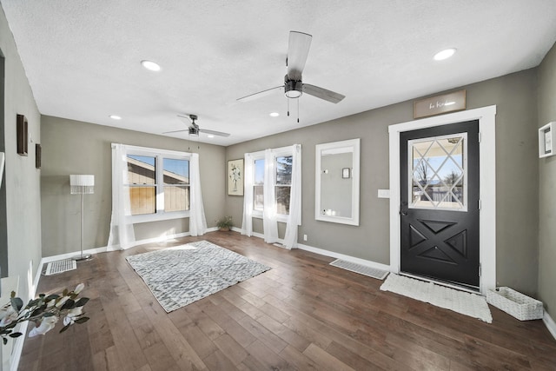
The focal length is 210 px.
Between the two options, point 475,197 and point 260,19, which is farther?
point 475,197

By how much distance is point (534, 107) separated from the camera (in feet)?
7.56

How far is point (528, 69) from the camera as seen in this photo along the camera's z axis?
2322 mm

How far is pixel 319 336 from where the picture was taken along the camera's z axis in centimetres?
191

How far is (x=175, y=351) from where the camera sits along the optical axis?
1751mm

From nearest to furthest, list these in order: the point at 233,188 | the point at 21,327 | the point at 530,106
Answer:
the point at 21,327 < the point at 530,106 < the point at 233,188

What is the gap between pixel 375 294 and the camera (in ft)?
8.61

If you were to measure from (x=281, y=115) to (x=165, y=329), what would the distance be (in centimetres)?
335

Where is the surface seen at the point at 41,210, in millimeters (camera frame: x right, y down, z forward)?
(-4054, 431, 3645)

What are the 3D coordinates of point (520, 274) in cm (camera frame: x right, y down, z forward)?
(269, 99, 236)

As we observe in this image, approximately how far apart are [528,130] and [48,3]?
14.7 feet

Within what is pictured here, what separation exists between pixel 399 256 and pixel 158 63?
3944 millimetres

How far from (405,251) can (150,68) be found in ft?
13.2

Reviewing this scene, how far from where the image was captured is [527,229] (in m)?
2.32

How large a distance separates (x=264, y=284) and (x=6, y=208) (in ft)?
8.29

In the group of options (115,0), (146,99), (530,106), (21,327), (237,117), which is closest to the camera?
(115,0)

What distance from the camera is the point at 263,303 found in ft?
7.97

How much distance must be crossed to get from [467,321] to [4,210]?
4.07 m

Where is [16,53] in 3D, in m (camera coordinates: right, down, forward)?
(-2.39, -1.21, 1.95)

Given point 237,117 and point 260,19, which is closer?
point 260,19

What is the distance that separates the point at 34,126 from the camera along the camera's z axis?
3023 mm

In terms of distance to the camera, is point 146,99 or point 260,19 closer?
point 260,19

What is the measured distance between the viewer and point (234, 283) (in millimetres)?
2891
